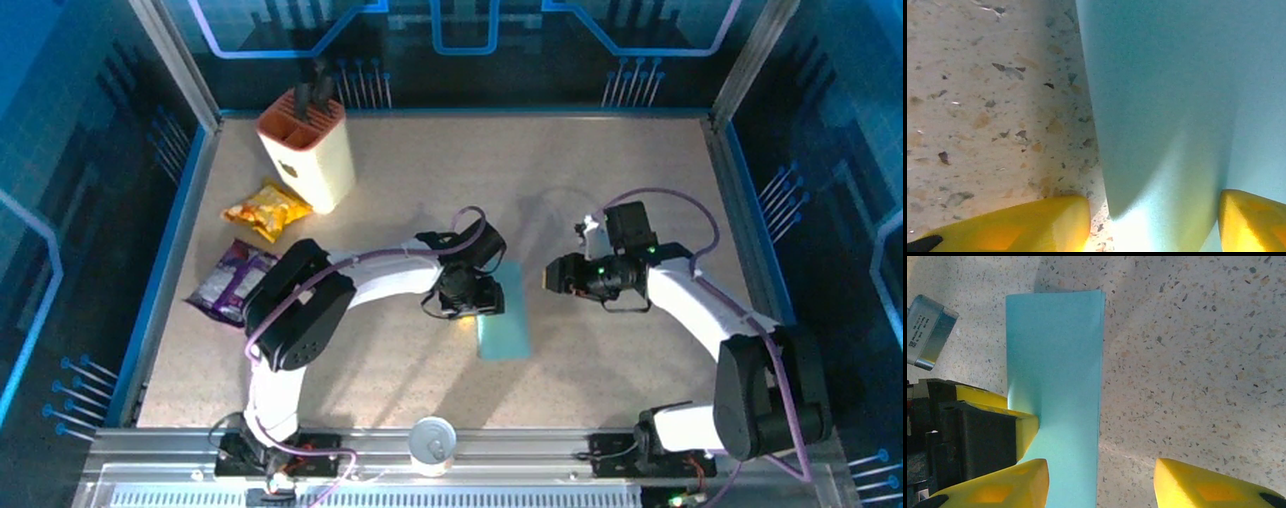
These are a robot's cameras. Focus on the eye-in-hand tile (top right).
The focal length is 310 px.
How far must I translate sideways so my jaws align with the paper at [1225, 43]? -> right 2.0 centimetres
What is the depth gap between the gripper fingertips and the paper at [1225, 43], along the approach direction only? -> 1.2 centimetres
